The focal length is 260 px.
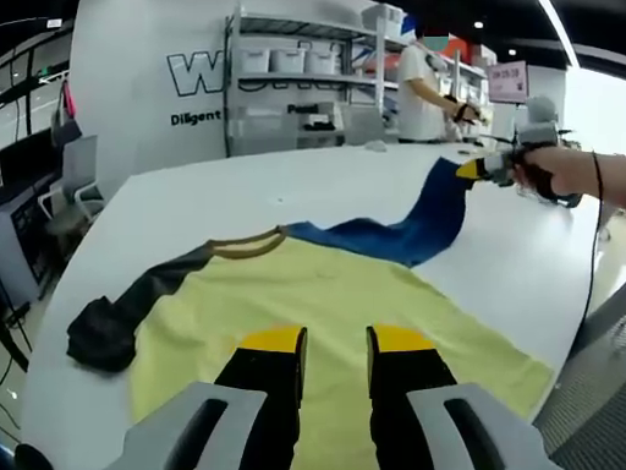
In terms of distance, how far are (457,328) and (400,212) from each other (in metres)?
0.322

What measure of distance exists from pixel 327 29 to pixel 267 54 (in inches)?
32.61

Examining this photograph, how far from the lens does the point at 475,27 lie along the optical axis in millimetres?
2818

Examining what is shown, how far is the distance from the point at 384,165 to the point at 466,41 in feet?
16.503

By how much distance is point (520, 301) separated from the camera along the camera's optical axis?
10.08 inches

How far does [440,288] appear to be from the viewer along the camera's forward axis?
304 millimetres

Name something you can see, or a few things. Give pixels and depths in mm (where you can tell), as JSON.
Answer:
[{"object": "yellow shirt", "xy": [335, 293], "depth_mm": 305}, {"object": "person", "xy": [423, 91], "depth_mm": 1287}, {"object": "black sleeve", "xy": [115, 317]}, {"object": "white table", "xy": [213, 195], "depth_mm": 622}, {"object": "dark collar band", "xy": [247, 245]}]

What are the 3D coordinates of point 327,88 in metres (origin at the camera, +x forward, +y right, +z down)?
(2.769, 0.151, -1.750)

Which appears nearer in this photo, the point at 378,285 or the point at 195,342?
the point at 195,342

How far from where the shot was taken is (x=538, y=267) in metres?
0.310

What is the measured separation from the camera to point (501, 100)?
1554 millimetres

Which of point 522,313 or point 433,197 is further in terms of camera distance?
point 433,197

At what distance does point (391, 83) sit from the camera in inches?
94.04

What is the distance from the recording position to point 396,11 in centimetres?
205.5

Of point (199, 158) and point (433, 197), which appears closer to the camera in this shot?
point (433, 197)

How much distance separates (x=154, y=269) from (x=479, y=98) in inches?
193.50

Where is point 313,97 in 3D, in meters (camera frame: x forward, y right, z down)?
(2.744, -0.010, -1.606)

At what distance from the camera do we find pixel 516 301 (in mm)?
257
